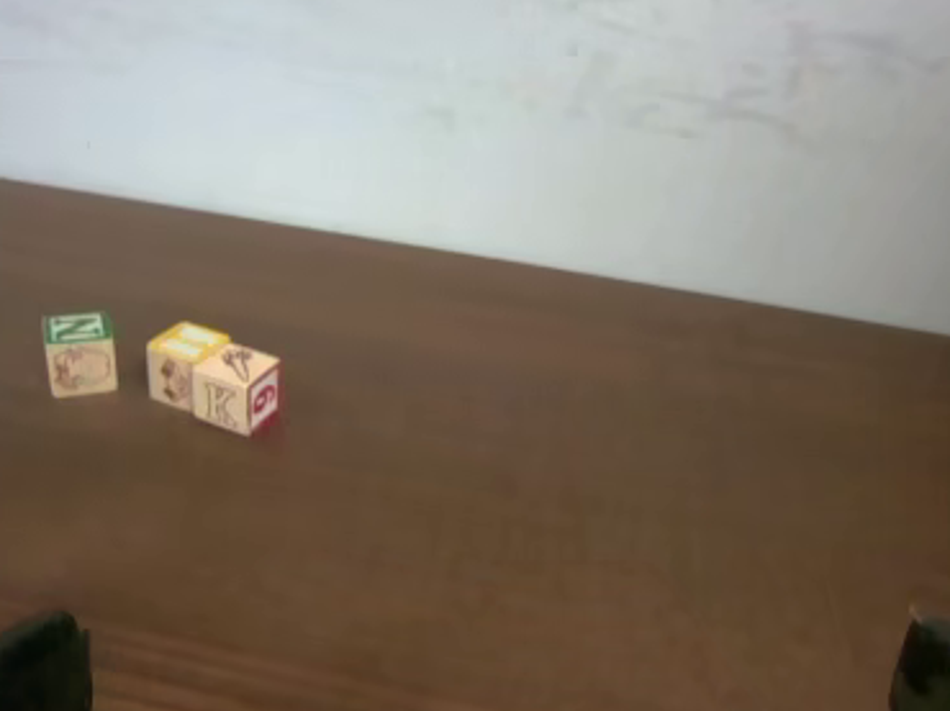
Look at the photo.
how far is the hand from the yellow-faced cube at column 183, row 342 at the finger tips
Give it in inches. -> About 13.7 in
